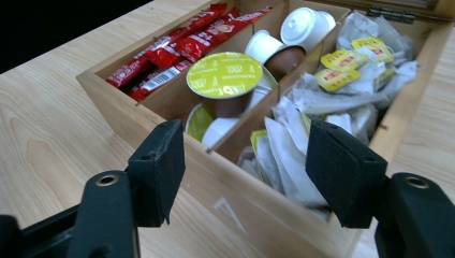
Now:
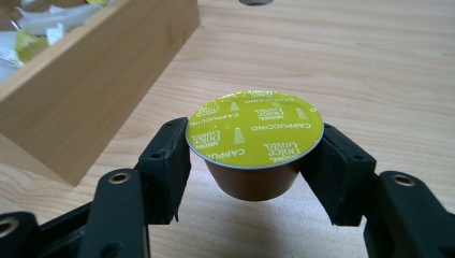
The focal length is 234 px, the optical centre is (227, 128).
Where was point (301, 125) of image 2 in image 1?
moved
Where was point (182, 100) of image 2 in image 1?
hidden
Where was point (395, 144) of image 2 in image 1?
out of view
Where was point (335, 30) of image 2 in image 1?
out of view
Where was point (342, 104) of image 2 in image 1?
out of view
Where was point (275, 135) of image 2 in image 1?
moved
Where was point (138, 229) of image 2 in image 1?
on the gripper
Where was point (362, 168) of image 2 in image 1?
on the gripper
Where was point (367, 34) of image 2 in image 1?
out of view
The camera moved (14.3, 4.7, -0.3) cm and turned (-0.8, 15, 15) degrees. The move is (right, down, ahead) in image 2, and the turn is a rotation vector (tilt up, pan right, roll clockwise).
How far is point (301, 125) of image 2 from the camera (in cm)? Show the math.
Same point in image 1: it moved, so can't triangulate
Estimated depth ≈ 8.1 cm
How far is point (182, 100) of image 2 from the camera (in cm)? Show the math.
Same point in image 1: hidden, so can't triangulate
Estimated depth ≈ 20.7 cm
